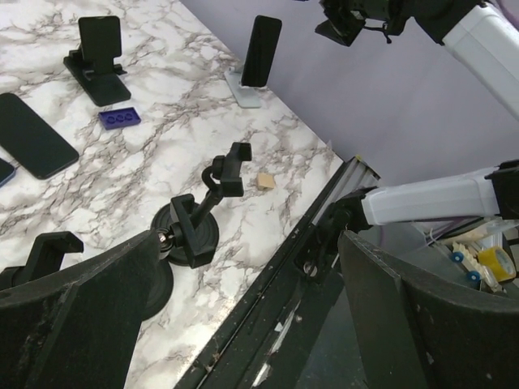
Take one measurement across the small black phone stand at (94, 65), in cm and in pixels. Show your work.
Physical span: about 13.9 cm
Edge pixels: (87, 17), (101, 105)
Span in pixels = sqrt((101 - 87)^2 + (105 - 17)^2) = 89 px
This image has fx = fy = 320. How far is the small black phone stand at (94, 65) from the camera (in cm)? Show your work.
Distance from the camera = focal length * physical span / span in pixels = 320 * 13.9 / 89 = 50.0 cm
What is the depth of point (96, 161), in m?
0.512
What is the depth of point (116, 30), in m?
0.523
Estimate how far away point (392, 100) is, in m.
0.736
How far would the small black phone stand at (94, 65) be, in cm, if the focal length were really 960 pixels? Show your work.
Distance from the camera = focal length * physical span / span in pixels = 960 * 13.9 / 89 = 149.9 cm
